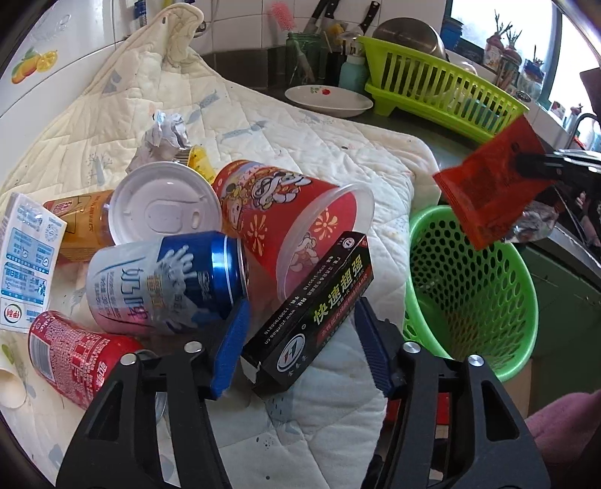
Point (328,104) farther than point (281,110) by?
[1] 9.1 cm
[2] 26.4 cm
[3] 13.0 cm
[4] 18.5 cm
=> [1] 9.1 cm
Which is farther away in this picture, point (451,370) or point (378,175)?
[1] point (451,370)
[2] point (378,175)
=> [2] point (378,175)
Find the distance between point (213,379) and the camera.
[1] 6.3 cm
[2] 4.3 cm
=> [1] 6.3 cm
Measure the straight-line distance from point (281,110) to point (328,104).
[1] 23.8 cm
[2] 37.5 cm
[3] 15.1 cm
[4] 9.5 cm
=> [3] 15.1 cm
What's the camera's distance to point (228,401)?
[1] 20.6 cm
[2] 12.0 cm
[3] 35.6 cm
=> [2] 12.0 cm
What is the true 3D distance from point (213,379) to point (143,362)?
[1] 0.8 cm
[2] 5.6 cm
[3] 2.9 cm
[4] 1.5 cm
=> [3] 2.9 cm
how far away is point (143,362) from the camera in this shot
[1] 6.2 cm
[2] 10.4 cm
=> [1] 6.2 cm
